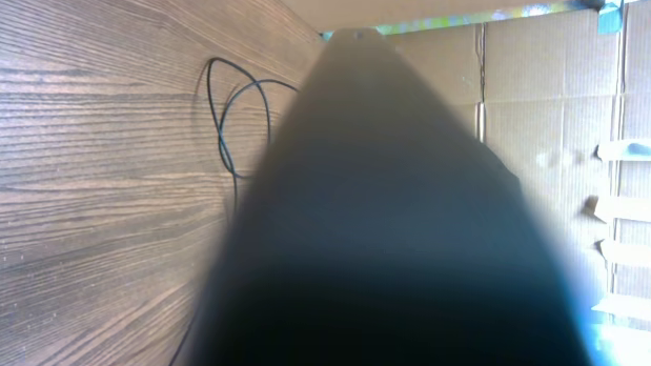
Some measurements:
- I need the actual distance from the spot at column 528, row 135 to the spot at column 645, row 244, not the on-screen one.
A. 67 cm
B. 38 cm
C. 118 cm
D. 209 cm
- B. 38 cm
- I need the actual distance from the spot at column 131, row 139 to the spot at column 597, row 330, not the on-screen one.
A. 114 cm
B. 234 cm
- A. 114 cm
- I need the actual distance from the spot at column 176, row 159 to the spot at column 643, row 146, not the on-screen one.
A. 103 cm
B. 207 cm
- A. 103 cm
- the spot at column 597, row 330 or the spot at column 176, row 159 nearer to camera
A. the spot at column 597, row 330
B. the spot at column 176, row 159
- B. the spot at column 176, row 159
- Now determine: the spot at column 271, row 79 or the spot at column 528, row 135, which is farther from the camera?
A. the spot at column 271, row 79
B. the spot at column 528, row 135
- B. the spot at column 528, row 135
